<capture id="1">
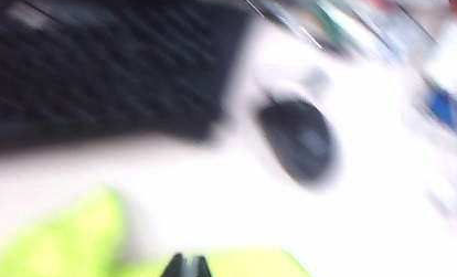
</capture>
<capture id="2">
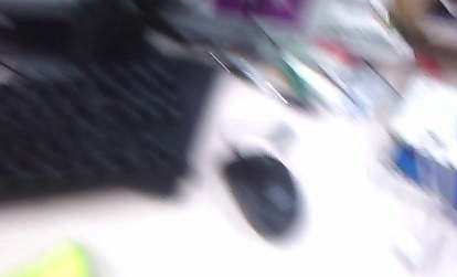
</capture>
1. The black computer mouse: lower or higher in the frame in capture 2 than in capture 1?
lower
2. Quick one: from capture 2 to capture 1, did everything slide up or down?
up
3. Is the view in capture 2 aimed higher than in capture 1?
yes
